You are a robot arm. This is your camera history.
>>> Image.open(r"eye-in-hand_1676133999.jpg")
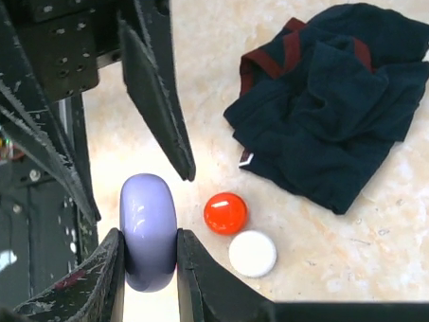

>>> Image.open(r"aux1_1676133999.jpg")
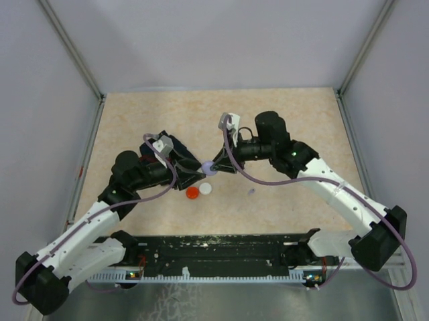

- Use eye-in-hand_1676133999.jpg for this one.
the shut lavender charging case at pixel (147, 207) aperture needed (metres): 0.020
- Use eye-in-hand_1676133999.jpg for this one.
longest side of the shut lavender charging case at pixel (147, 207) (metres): 0.046
